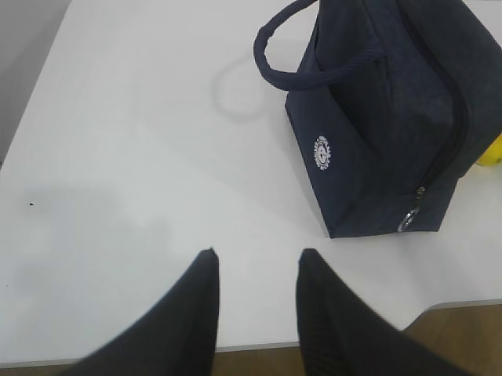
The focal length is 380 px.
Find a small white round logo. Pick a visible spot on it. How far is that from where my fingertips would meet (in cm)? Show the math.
Where the fingertips would meet: at (259, 288), depth ≈ 12.0 cm
Small white round logo: at (321, 146), depth ≈ 37.3 cm
Forward = object depth - fingertip depth = 37.3 - 12.0 = 25.3 cm
Right of the fingertips ≈ 6.6 cm
Down from the fingertips ≈ -6.3 cm
Straight-line distance = √(forward² + right² + down²) = √(25.3² + 6.6² + (-6.3)²) = 26.9 cm
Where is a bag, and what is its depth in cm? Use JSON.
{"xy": [394, 99], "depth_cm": 26.5}
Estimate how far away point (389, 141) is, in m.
0.281
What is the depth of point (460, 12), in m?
0.321
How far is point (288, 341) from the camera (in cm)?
32.5
